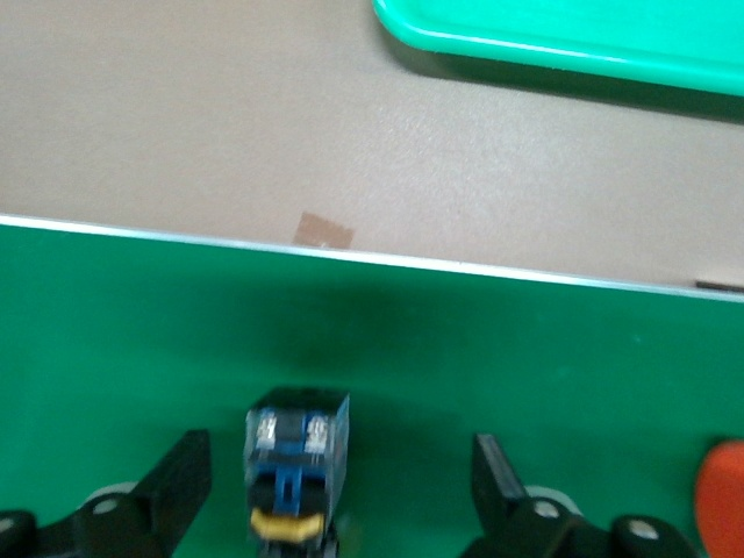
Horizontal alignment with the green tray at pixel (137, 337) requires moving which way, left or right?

left

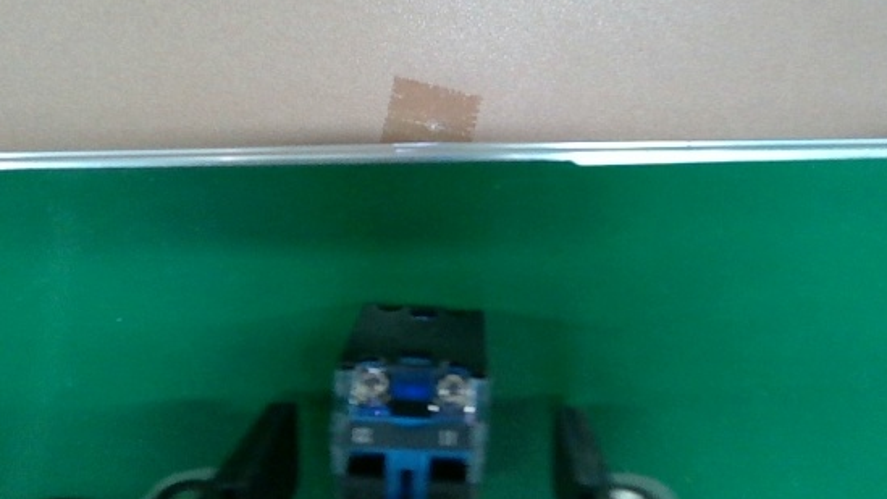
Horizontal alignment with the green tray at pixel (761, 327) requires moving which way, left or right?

right

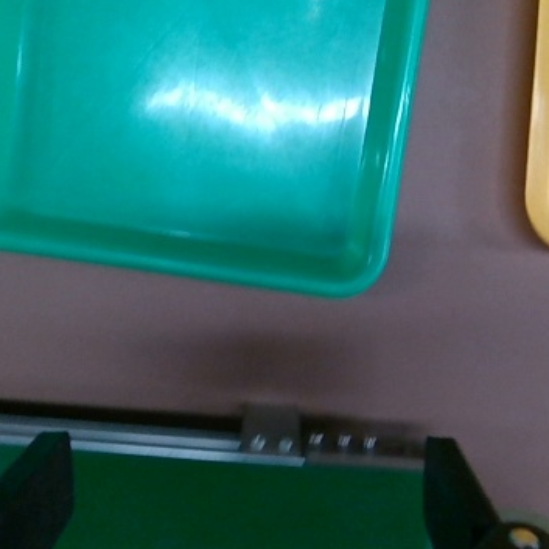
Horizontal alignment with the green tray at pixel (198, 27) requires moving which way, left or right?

left

